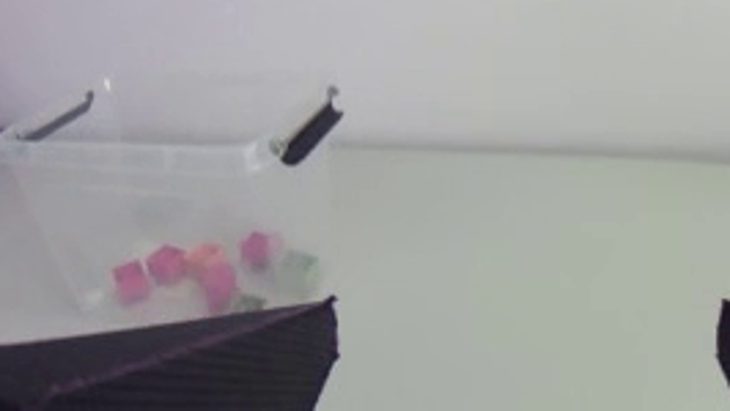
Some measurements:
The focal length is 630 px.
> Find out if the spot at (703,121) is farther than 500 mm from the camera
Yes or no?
Yes
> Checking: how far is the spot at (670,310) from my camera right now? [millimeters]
Roughly 470 mm
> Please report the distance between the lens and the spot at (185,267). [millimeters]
Roughly 477 mm
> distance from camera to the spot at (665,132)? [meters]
Roughly 0.723 m
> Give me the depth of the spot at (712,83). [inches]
Roughly 26.5 in
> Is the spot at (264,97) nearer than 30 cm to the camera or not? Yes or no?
No
